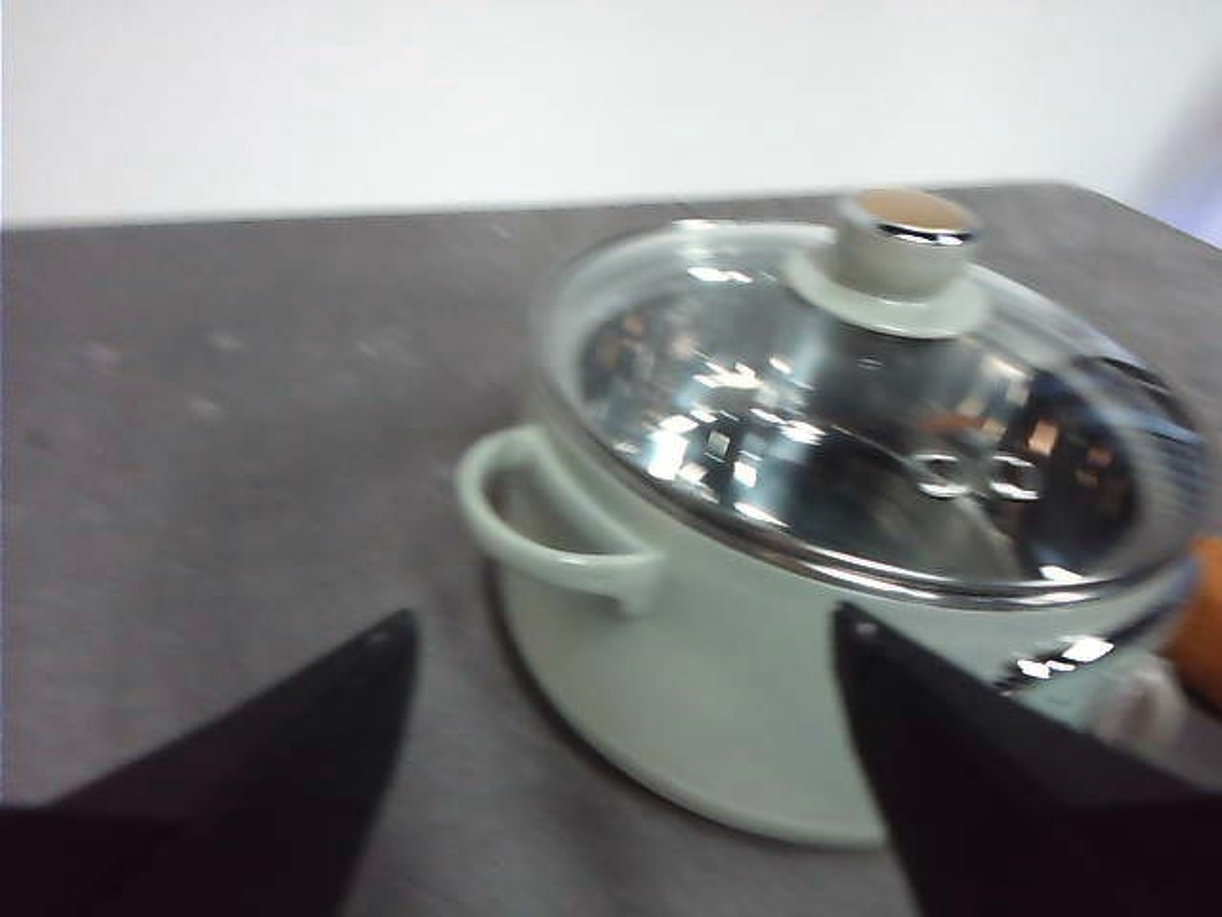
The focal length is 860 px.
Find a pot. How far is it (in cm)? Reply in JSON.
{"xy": [684, 543], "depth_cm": 23.7}
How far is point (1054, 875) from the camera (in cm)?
7.8
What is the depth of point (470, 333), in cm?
57.2
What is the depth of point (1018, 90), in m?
0.93
